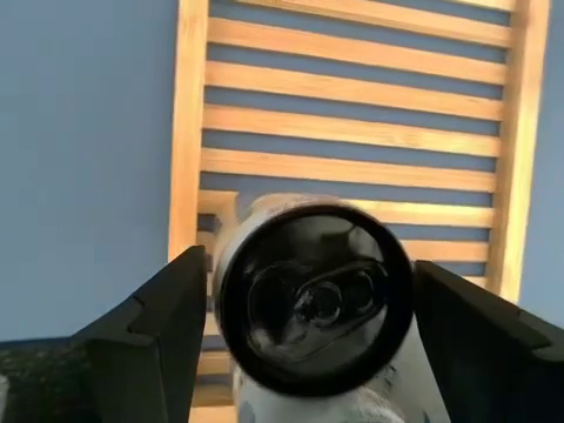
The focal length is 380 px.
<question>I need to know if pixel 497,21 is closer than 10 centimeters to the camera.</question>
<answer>No.</answer>
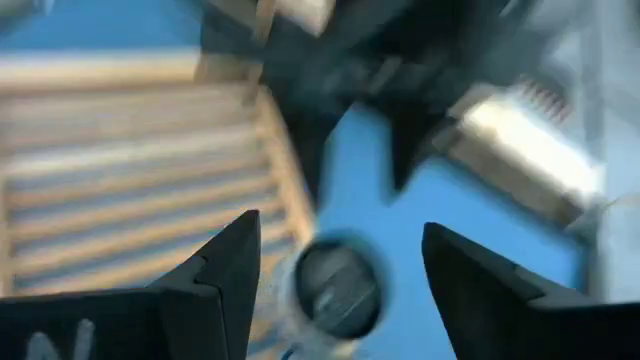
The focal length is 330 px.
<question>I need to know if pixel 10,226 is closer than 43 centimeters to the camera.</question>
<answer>Yes.</answer>
